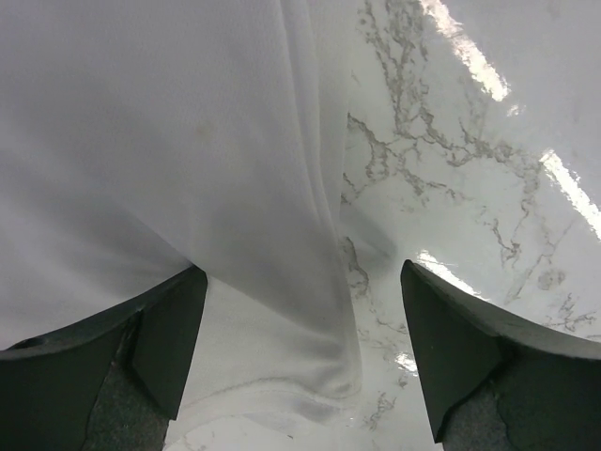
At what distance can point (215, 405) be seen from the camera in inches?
7.84

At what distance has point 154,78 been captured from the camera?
11.2 cm

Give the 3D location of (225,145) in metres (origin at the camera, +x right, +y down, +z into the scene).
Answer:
(-0.027, -0.027, 0.124)

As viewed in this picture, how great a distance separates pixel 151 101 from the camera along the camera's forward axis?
116 millimetres

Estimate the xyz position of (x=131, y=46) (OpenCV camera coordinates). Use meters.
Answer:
(-0.051, -0.053, 0.107)

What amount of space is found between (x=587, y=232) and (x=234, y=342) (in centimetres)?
16.5

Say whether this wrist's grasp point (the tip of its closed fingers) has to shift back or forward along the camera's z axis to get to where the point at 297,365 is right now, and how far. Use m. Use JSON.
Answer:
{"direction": "forward", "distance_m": 0.037}

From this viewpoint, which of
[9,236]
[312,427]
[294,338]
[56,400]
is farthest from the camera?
[312,427]

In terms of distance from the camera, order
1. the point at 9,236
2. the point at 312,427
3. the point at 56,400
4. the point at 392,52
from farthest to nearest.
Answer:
the point at 312,427 > the point at 9,236 > the point at 392,52 > the point at 56,400

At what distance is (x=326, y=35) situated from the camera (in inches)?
4.29

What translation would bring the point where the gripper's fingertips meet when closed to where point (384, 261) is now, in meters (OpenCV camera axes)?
(0.035, -0.004, 0.008)

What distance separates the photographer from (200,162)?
0.127 meters

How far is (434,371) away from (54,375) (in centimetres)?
9.9

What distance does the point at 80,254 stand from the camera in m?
0.143

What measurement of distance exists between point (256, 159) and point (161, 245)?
5.3 centimetres

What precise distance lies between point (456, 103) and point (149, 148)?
0.342 feet

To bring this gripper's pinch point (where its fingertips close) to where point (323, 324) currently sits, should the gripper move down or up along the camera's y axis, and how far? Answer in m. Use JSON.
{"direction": "down", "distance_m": 0.026}

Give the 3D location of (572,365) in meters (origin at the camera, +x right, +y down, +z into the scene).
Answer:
(0.040, 0.021, 0.054)

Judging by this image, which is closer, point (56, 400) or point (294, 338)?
point (56, 400)

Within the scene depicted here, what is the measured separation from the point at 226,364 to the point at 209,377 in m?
0.013

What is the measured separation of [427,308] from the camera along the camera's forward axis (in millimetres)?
120

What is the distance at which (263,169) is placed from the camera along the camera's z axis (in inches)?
5.03

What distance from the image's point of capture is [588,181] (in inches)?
5.63

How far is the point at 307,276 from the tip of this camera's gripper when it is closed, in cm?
0.5

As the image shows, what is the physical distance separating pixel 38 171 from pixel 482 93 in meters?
0.153

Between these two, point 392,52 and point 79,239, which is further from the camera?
point 79,239

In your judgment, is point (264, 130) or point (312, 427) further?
point (312, 427)
